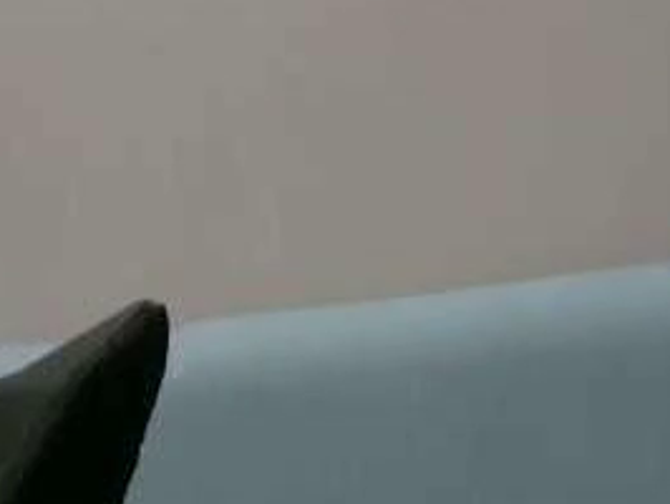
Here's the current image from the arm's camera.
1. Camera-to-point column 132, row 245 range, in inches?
22.9 inches
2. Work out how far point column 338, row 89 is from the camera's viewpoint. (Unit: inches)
20.9 inches
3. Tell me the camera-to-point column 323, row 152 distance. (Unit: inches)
21.2 inches
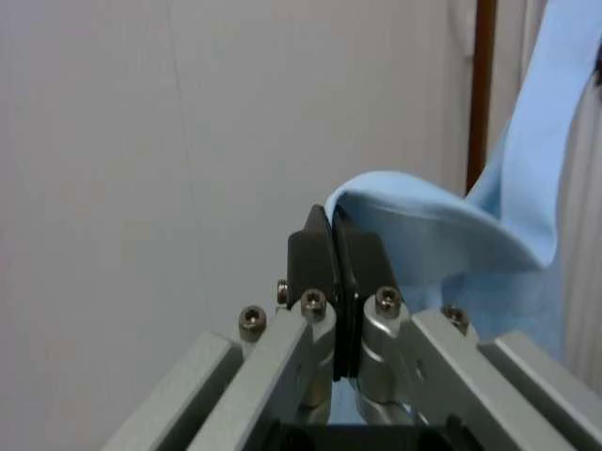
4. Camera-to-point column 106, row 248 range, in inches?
21.3 inches
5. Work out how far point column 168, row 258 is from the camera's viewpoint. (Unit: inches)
23.5 inches
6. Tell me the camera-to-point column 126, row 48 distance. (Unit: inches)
20.0 inches
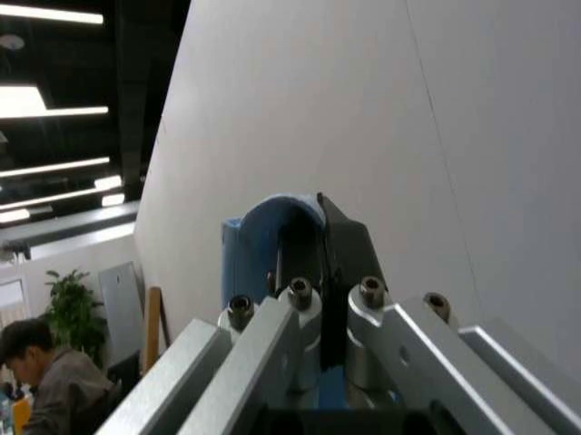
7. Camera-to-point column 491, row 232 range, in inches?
20.0 inches
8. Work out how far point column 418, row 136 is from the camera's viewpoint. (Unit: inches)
23.4 inches
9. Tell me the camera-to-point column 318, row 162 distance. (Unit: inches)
33.6 inches
